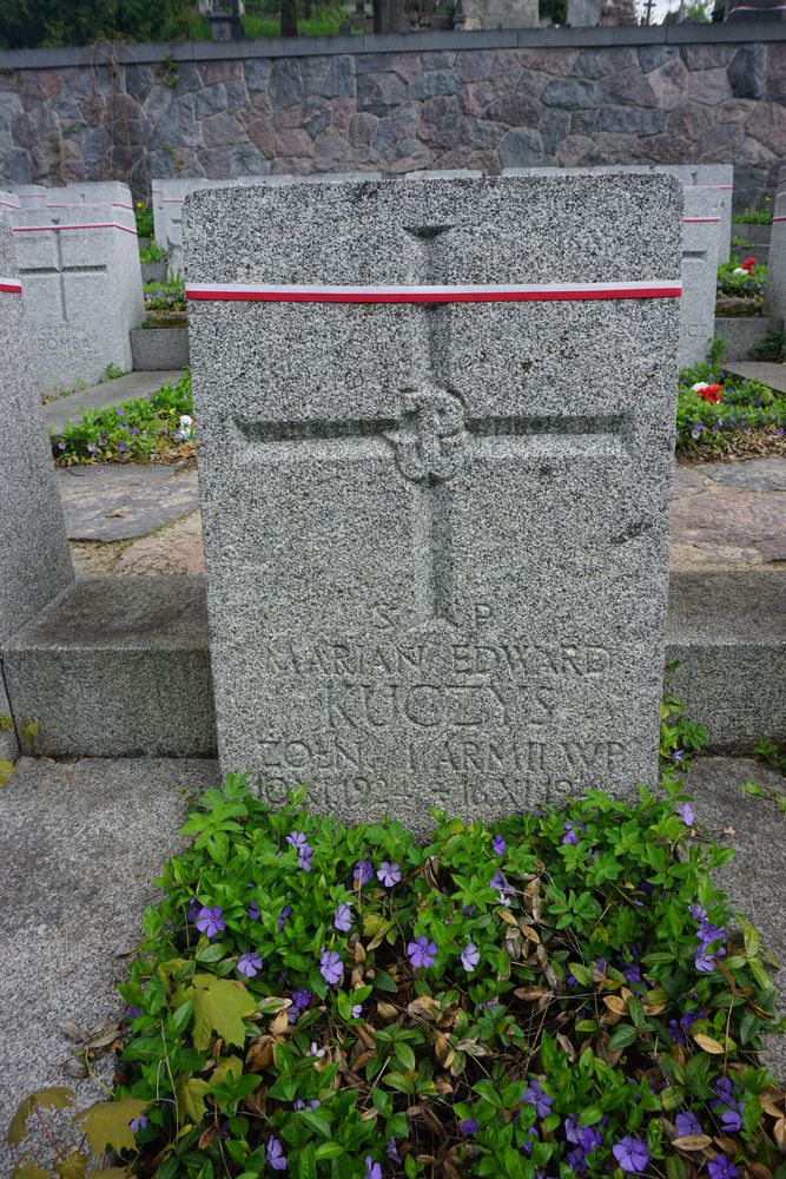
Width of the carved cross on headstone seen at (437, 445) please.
approx. 1.3 feet
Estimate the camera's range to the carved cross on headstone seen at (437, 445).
approx. 4.1 feet
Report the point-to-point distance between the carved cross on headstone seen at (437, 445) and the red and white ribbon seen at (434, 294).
approx. 0.5 feet
